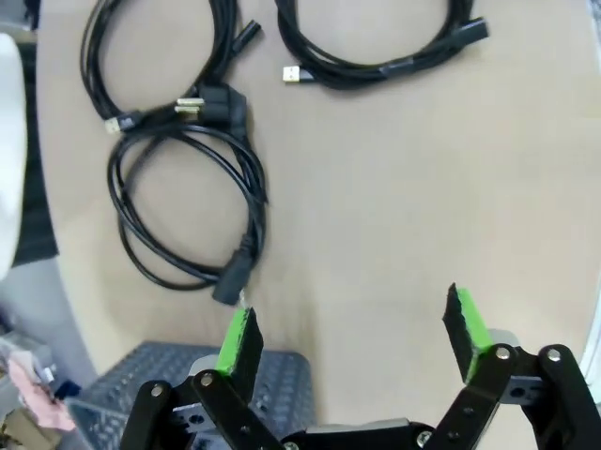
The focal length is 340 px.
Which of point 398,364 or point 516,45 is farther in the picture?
point 398,364

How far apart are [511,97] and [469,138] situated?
0.055 metres

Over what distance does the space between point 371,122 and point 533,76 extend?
152 mm

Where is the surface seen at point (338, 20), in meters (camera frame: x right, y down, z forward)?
(0.029, -0.168, 0.236)

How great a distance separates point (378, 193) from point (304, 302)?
11.6 centimetres

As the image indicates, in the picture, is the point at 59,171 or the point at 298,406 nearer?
the point at 298,406

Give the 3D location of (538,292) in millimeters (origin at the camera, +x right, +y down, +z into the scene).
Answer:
(222, 58, 263)

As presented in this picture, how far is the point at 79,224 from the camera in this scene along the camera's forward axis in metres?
0.322

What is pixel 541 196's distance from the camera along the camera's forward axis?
24.3 centimetres

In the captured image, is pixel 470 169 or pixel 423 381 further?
pixel 423 381

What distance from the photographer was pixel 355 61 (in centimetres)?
24.2

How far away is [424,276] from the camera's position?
0.277m

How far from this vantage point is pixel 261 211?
26.6 centimetres

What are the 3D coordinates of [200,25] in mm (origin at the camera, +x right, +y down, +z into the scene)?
(-89, -179, 251)

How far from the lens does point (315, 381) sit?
0.321 meters

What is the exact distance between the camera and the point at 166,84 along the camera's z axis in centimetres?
26.9

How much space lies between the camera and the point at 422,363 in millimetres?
298

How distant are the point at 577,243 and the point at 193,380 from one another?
330 mm

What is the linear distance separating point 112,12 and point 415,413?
20.43 inches

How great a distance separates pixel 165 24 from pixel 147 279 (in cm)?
25.1

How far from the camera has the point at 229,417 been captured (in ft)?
0.259
